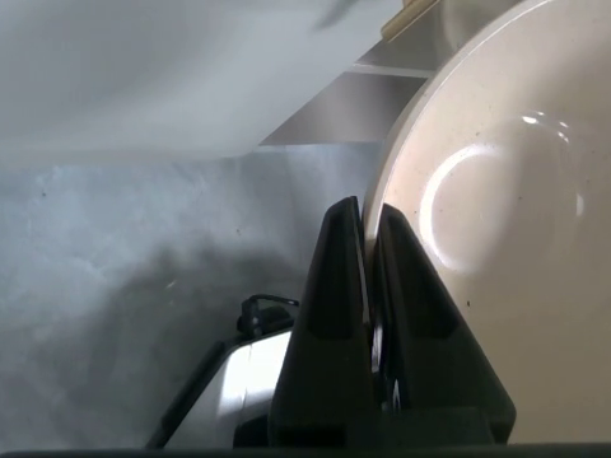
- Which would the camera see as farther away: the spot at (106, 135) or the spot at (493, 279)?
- The spot at (106, 135) is the more distant one.
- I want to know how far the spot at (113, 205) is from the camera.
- Close to 0.695 meters.
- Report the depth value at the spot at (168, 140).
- Maybe 0.538 meters.
